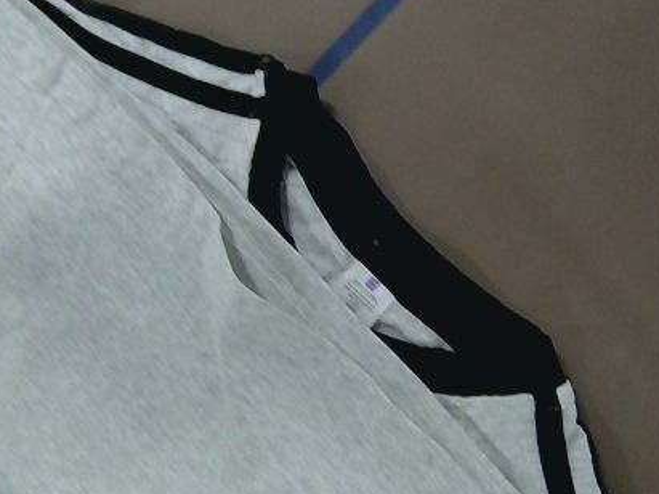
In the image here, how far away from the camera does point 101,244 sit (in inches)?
13.91

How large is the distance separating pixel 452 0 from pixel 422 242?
0.11 metres

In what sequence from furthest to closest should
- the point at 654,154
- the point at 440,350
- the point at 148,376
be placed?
the point at 148,376 > the point at 440,350 > the point at 654,154

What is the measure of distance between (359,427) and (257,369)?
0.176ft

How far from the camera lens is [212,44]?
0.35m

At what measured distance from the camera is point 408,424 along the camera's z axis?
1.084 ft

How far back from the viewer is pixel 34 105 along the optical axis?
0.36 meters

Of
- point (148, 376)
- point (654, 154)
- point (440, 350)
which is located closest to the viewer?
point (654, 154)

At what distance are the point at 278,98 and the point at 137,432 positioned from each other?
0.562ft

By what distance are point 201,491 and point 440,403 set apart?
12.1 cm

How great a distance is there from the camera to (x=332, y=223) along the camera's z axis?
33.9cm

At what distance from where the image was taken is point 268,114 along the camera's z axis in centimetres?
33.9

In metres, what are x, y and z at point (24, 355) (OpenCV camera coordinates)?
(-0.148, 0.053, 0.371)

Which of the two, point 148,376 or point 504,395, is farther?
point 148,376

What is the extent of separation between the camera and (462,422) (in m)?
0.32

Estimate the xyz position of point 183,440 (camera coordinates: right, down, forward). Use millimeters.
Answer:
(-68, 91, 355)

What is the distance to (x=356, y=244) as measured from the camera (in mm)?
336

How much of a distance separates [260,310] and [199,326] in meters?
0.03

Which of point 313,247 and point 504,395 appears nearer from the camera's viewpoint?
point 504,395

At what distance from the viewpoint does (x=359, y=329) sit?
334 millimetres

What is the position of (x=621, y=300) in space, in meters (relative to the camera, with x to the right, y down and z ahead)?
(0.122, 0.022, 0.303)

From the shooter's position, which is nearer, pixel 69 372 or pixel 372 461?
pixel 372 461

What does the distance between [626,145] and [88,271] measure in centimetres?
24.9
